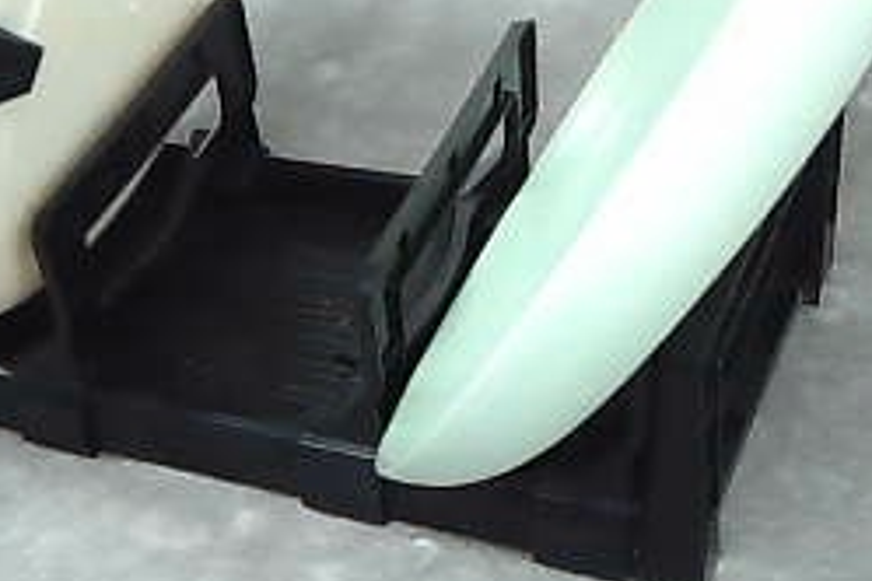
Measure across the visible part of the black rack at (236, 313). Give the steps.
Actual size ≈ 12.5 cm
Opposite edges: (112, 453), (220, 0)
Size in pixels = sqrt((220 - 112)^2 + (453 - 0)^2) = 466 px
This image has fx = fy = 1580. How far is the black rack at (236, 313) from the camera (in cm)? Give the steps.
Distance = focal length * actual size / size in pixels = 1580 * 12.5 / 466 = 42.4 cm
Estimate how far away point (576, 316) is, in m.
0.27
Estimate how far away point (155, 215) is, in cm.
45.2
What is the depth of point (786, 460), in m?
0.39
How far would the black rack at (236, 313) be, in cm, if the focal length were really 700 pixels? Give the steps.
Distance = focal length * actual size / size in pixels = 700 * 12.5 / 466 = 18.8 cm
